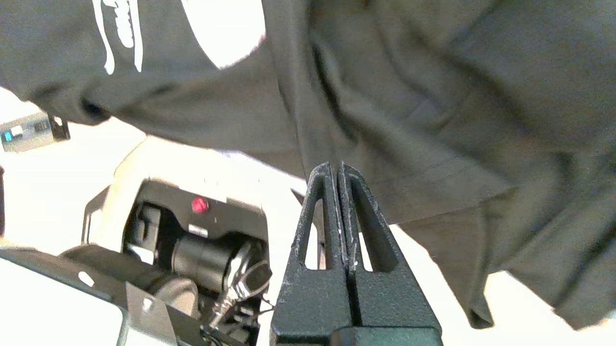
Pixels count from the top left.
Of the surface at (114, 201) and the surface at (34, 154), which lies nearer to the camera?
=> The surface at (114, 201).
Please tell me the depth of the surface at (96, 322) as seen from the camera.
=> 11.1 inches.
how far away is the surface at (66, 289) from the camera in this shot
=> 11.8 inches.
Which is the closer of the two, the surface at (51, 161) or the surface at (67, 18)?
=> The surface at (67, 18).
